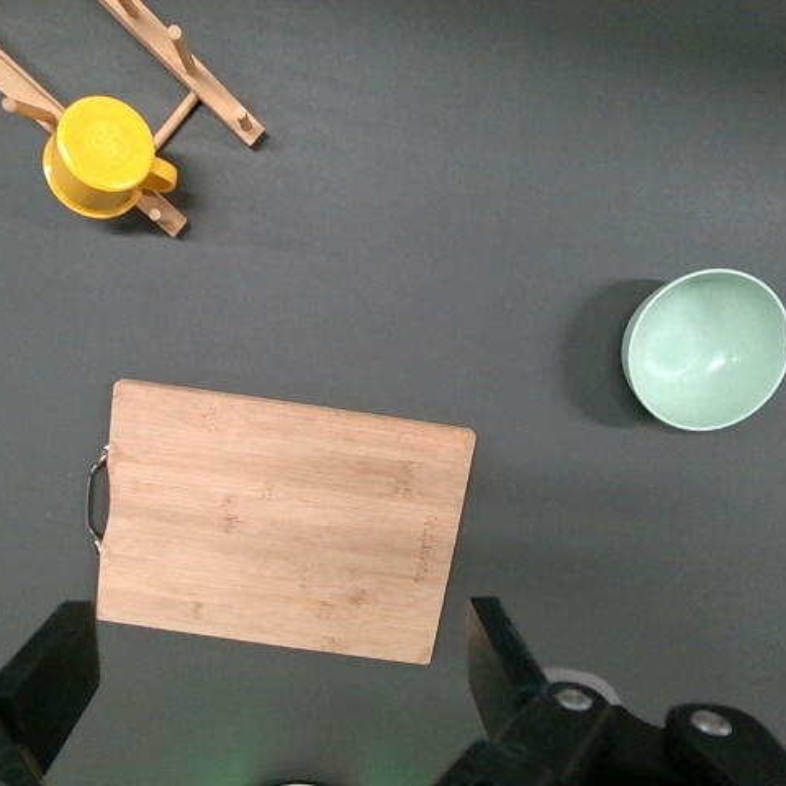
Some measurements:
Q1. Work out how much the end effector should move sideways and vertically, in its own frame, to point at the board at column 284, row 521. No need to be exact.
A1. Left by 3 cm / down by 9 cm.

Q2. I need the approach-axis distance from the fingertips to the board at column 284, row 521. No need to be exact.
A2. 42 cm.

